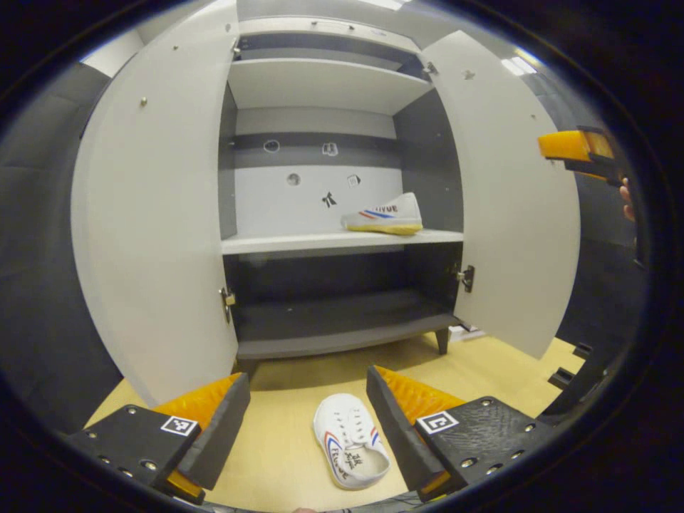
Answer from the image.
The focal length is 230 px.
How much farther away does pixel (x=373, y=297) sit than pixel (x=387, y=393)? A rough figure will do. Estimated 51cm.
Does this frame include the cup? No
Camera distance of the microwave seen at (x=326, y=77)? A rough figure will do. I can't spot any microwave.
How much more remote from the camera is pixel (x=394, y=159) than pixel (x=487, y=338)? A rough figure will do. Roughly 15cm farther from the camera.
What's the as-the-crow-flies distance from the shoe cabinet seen at (x=343, y=241) to pixel (x=390, y=391)? A rough figure will do. Around 30cm, point to point.
